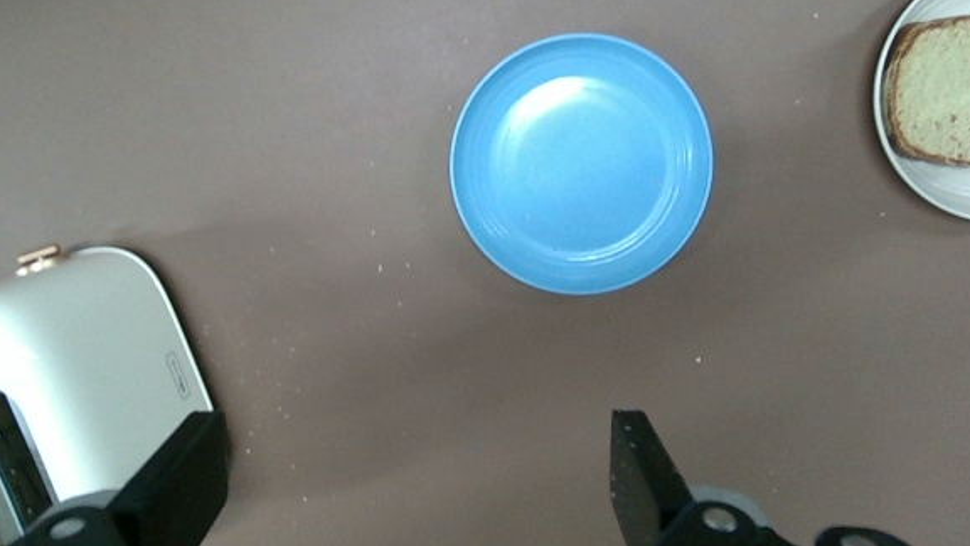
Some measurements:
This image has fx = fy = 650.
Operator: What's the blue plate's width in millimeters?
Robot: 200mm
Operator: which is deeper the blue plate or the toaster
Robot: the blue plate
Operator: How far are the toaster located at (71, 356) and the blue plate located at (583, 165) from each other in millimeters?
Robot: 376mm
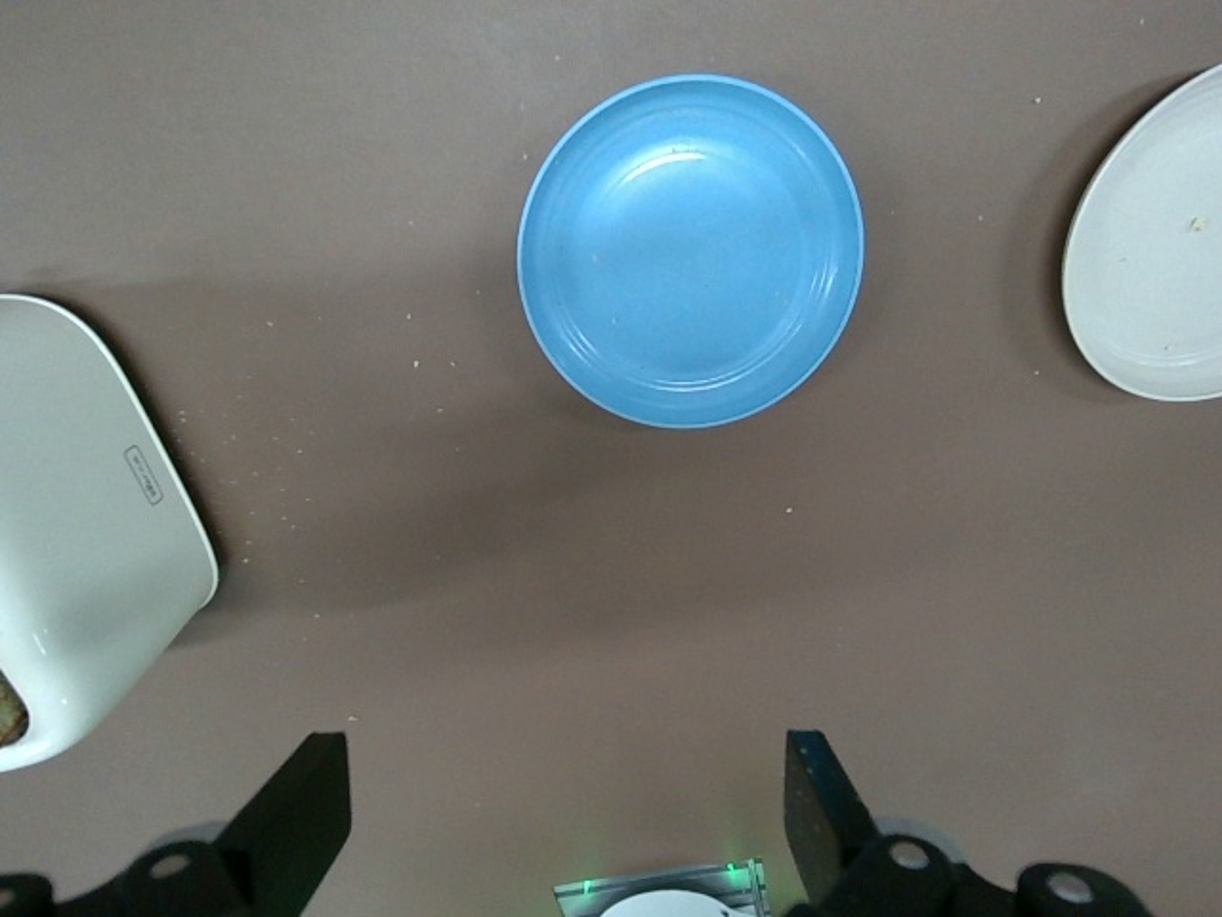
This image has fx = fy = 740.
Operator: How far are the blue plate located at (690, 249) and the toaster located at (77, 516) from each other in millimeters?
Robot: 368mm
